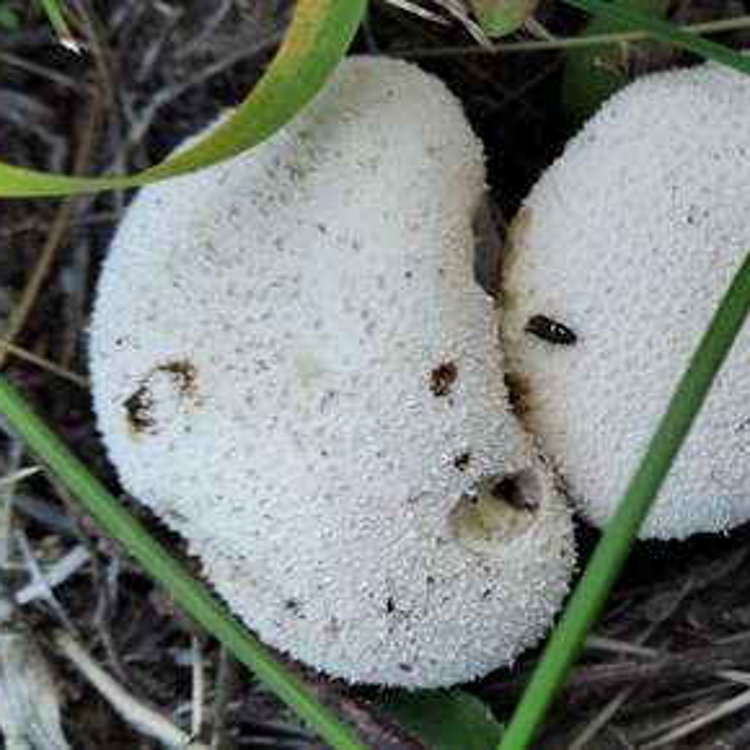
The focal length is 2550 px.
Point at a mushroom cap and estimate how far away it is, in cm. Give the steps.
Position in the image: (334, 389)
Edges: (262, 146), (417, 684)
Size in pixels = sqrt((417 - 262)^2 + (684 - 146)^2) = 560 px
Actual size: about 5.1 cm
Distance = focal length * actual size / size in pixels = 2550 * 5.1 / 560 = 23.2 cm
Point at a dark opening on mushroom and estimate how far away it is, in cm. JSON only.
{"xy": [495, 513], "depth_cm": 23.9}
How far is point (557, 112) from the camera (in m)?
0.26
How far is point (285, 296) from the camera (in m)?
0.23
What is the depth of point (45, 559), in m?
0.26
